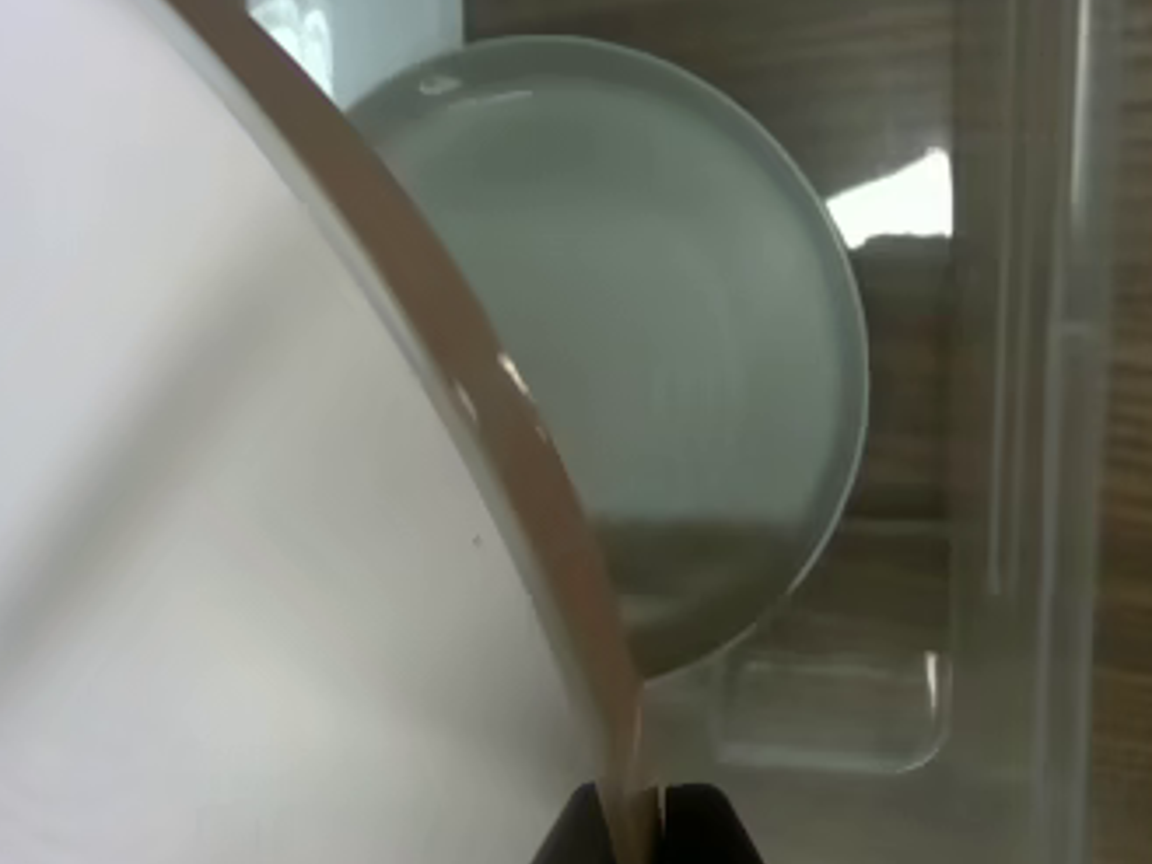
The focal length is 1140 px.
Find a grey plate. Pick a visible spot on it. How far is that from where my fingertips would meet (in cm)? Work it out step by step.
Where the fingertips would meet: pixel (631, 853), depth ≈ 9.5 cm
Grey plate: pixel (618, 201), depth ≈ 34.3 cm
Forward = object depth − fingertip depth = 34.3 − 9.5 = 24.8 cm
Right of the fingertips ≈ -0.5 cm
Down from the fingertips ≈ -10.6 cm
Straight-line distance = √(forward² + right² + down²) = √(24.8² + (-0.5)² + (-10.6)²) = 27.0 cm
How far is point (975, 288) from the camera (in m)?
0.321
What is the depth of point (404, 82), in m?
0.354
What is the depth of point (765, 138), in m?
0.330
